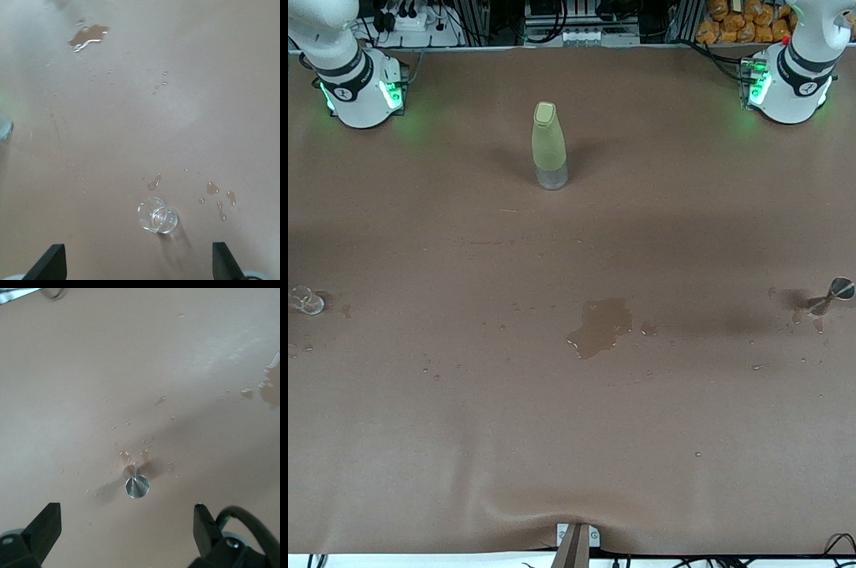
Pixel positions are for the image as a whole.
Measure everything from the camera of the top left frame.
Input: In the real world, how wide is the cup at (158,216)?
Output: 5.5 cm.
